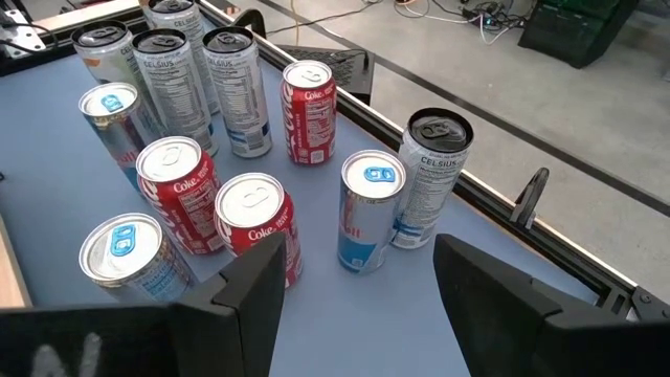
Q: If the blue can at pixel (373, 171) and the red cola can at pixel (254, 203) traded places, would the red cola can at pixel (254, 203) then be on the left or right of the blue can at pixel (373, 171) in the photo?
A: Right
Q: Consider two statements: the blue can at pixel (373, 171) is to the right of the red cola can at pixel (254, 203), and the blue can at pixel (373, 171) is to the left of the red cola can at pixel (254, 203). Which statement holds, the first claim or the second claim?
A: The first claim
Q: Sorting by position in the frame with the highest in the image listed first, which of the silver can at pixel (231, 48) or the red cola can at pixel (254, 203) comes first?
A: The silver can
